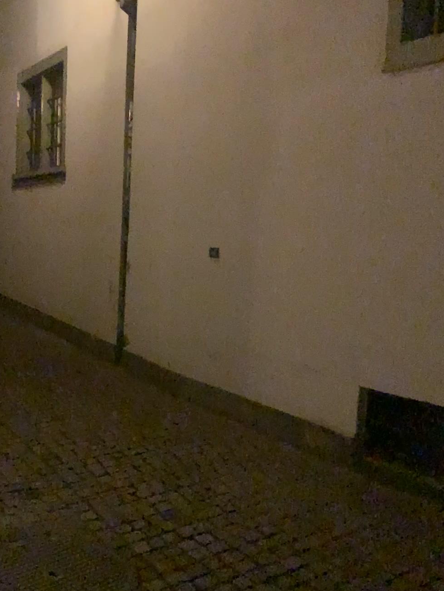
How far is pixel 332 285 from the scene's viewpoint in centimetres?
458

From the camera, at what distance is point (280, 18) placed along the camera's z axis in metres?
4.87

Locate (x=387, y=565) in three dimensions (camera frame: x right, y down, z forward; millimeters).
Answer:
(731, 1198, 3290)

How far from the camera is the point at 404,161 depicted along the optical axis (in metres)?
4.14

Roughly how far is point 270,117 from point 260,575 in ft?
9.90

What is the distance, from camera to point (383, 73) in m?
4.26

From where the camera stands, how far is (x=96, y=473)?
4278mm

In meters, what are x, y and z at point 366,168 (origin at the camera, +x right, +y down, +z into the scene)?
(0.86, -0.75, 4.36)

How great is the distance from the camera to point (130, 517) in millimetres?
3730

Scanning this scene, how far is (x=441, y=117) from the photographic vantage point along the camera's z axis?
3.95 meters

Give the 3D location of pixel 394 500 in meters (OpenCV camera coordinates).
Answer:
(0.91, 1.09, 3.94)

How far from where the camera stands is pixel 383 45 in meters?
4.27

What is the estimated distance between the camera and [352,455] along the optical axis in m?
4.49

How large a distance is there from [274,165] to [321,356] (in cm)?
134
